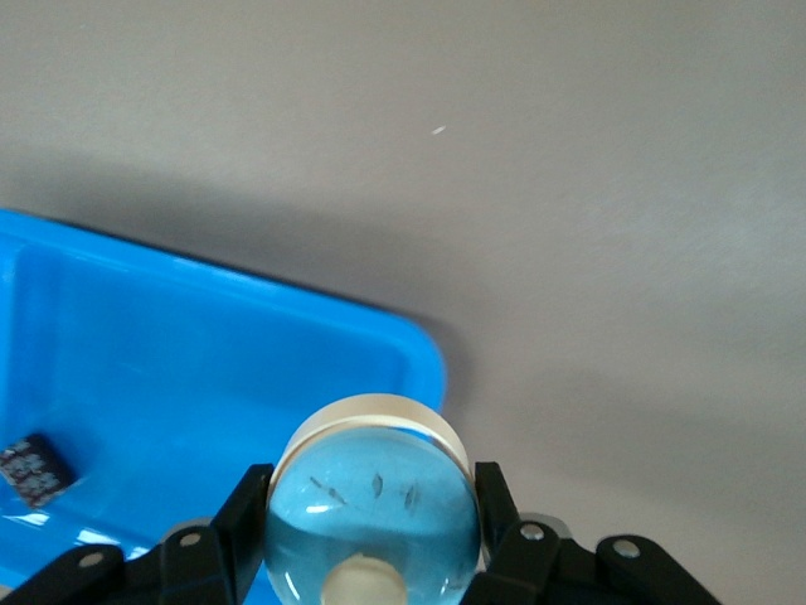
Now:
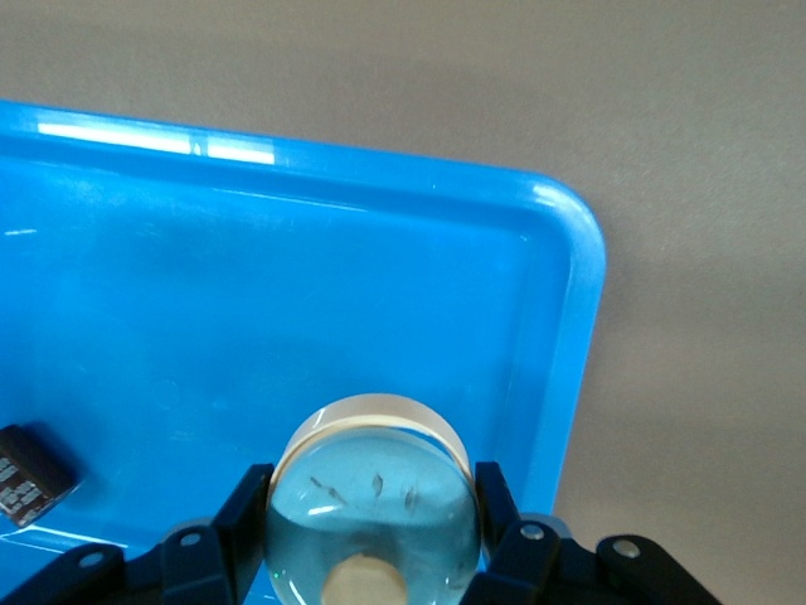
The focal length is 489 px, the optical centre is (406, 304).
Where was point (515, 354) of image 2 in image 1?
hidden
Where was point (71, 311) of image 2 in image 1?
[85, 357]
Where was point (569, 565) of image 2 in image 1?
on the gripper
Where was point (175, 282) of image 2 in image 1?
[159, 346]
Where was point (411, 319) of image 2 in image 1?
[322, 394]
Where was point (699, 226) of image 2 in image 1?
[534, 353]
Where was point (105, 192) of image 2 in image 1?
[115, 276]
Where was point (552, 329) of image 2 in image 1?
hidden
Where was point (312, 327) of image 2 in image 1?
[253, 390]
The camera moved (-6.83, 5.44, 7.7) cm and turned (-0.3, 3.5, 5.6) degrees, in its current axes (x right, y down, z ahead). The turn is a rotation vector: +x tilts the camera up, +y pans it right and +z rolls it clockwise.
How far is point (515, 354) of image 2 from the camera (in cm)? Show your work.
Match in image 1: hidden, so can't triangulate
Depth ≈ 22.6 cm
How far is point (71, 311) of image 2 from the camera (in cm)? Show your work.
Match in image 1: (85, 357)
Lens distortion: small
Corrected for the turn = (85, 357) rotated by (0.3, -3.5, -5.6) degrees = (48, 391)
Parallax in y = 391 - 311 = 80 px
Pixels from centre = 391 - 304 = 87 px
Depth = (focal length · move down - pixels from centre · move ahead) / parallax = (489 · 5.44 - 87 · 7.7) / 80 = (2660.16 - 669.9) / 80 = 1990.26 / 80 = 24.9 cm
